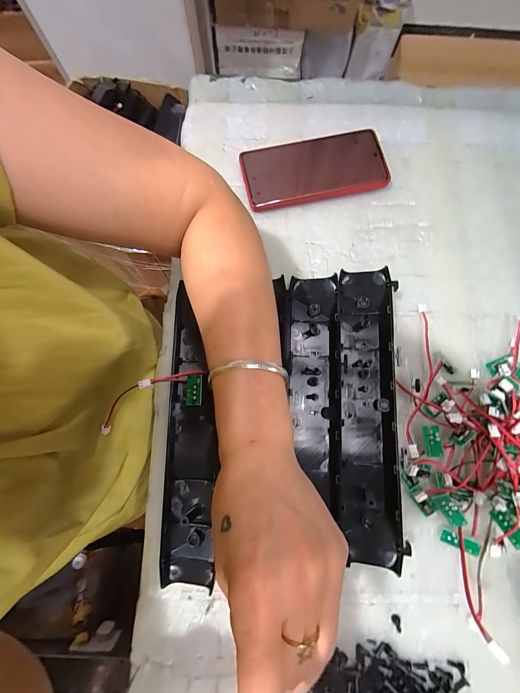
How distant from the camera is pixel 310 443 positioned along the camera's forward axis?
27.6 centimetres

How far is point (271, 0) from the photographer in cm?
92.2

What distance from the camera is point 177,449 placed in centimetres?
27.2

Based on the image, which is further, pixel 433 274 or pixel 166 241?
pixel 433 274

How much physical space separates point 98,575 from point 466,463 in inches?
43.49

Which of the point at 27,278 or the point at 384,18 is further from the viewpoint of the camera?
the point at 384,18

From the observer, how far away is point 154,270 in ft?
2.558

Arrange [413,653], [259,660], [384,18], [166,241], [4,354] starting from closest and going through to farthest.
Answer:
[259,660]
[4,354]
[166,241]
[413,653]
[384,18]

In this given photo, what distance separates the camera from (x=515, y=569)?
0.849 feet

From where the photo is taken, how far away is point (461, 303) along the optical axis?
30.6 cm

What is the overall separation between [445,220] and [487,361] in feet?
0.539

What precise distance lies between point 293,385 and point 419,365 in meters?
0.134

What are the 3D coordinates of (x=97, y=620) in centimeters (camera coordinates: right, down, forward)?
(-47.5, 80.0, 82.9)

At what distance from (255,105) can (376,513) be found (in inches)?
18.67

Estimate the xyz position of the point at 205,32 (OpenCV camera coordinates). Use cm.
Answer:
(-21.3, -123.7, 110.3)

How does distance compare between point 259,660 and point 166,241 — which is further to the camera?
point 166,241

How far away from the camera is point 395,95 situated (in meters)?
0.349

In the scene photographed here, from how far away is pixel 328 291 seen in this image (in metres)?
0.291

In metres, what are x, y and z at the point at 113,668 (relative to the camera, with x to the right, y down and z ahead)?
(-0.389, 0.857, 0.756)

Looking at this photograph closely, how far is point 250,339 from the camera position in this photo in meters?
0.191

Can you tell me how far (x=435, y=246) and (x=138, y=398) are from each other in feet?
1.197

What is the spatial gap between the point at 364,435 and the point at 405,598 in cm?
14.2

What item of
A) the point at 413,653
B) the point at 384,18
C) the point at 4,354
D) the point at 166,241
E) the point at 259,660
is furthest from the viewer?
the point at 384,18
